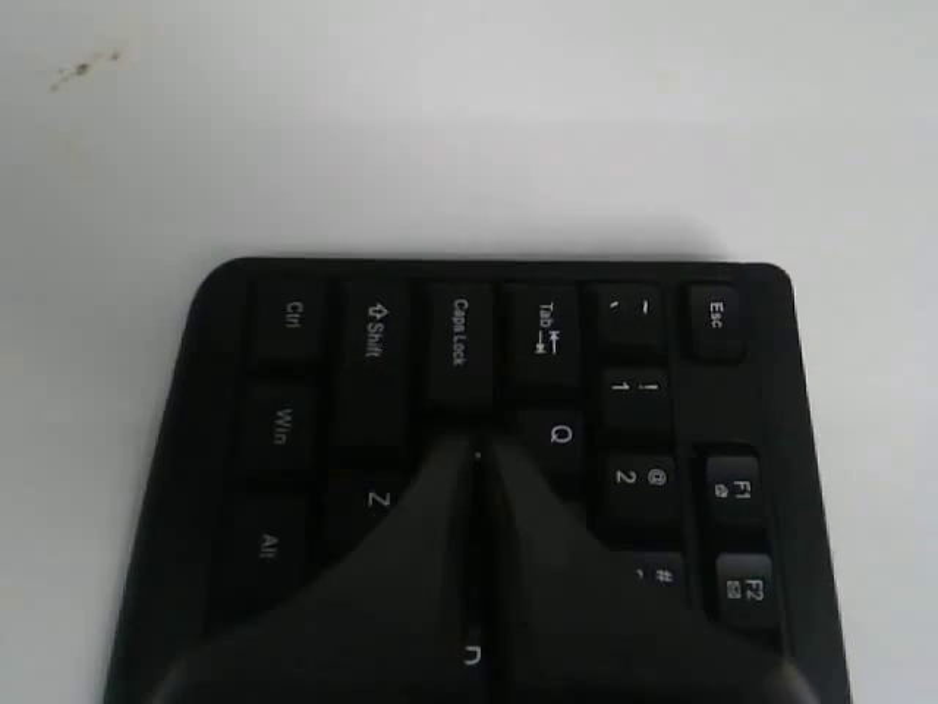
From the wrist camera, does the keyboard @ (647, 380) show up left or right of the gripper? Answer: Right
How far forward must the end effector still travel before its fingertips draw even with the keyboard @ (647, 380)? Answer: 42mm
